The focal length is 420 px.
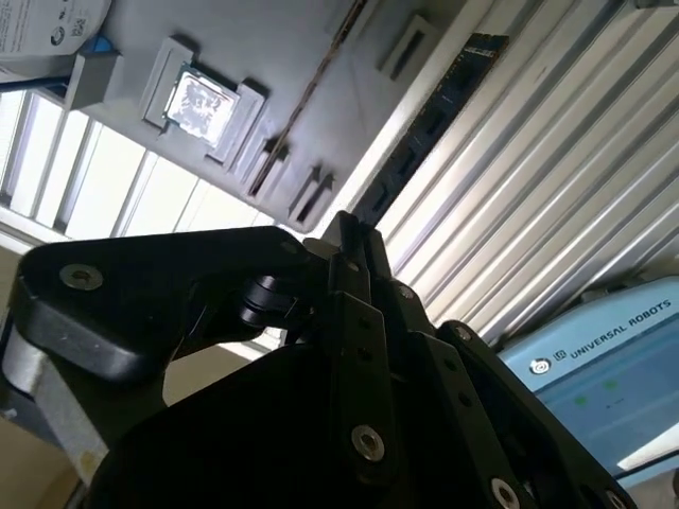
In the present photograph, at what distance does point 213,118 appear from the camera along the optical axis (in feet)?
0.85

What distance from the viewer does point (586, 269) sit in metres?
0.33

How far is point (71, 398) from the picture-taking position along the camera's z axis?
0.06 metres

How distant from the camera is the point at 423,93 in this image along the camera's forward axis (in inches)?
10.61

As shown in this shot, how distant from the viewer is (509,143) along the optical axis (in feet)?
0.94

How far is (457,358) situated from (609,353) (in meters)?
0.31

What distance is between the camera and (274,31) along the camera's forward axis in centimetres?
24.5

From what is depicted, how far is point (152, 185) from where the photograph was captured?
0.981ft

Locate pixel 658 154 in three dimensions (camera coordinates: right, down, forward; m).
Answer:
(0.222, -0.069, 0.288)

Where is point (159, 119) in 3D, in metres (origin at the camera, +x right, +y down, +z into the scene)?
(-0.112, -0.084, 0.262)

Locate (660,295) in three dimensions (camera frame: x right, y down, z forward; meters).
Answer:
(0.237, 0.031, 0.306)

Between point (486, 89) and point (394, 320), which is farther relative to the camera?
point (486, 89)

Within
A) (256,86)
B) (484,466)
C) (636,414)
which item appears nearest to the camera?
(484,466)

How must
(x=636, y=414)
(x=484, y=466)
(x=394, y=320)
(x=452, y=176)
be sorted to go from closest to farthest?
(x=484, y=466)
(x=394, y=320)
(x=452, y=176)
(x=636, y=414)

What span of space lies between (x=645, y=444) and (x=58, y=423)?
482mm

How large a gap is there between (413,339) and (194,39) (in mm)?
234

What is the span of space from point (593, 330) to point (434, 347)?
0.29 m

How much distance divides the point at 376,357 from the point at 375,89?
21.7 cm

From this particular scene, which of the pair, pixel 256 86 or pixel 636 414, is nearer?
pixel 256 86

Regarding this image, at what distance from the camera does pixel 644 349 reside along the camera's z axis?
0.33 m

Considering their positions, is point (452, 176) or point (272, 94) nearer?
point (272, 94)

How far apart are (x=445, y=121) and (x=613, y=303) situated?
0.26 m

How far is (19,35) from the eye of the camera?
7.23 inches
